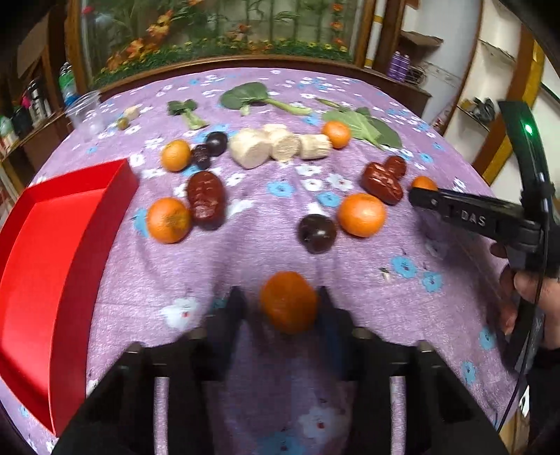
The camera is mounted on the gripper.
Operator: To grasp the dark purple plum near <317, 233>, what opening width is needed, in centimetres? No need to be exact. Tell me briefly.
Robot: 3 cm
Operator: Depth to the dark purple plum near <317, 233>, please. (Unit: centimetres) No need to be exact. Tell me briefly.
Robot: Maybe 14 cm.
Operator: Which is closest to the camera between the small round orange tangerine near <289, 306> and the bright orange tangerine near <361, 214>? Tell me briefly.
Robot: The small round orange tangerine.
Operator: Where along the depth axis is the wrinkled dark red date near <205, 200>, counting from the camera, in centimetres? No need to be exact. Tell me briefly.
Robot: Its depth is about 14 cm.
